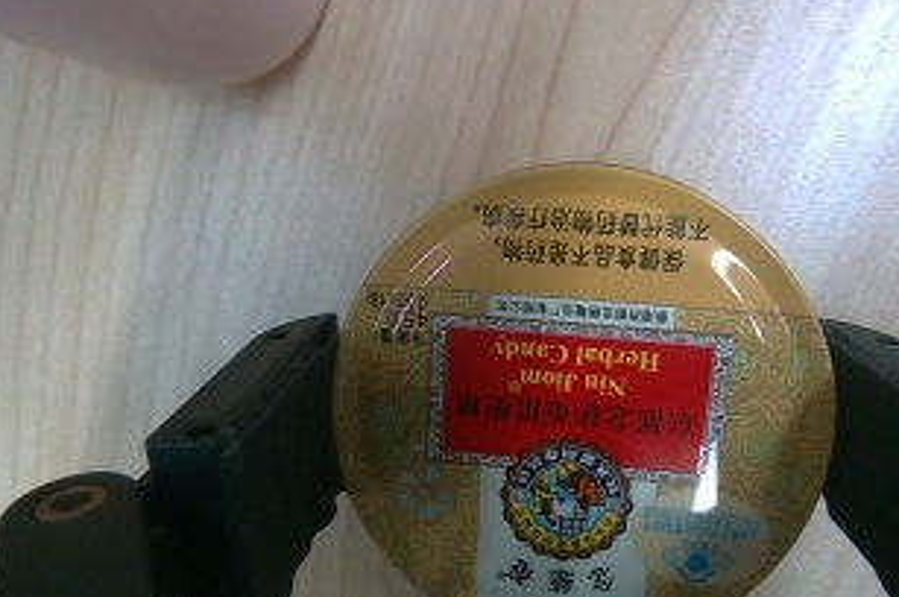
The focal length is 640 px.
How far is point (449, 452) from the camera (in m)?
0.09
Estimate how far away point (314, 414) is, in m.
0.08
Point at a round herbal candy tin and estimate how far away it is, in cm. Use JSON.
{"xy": [587, 402], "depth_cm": 8.2}
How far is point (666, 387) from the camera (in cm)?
8.1
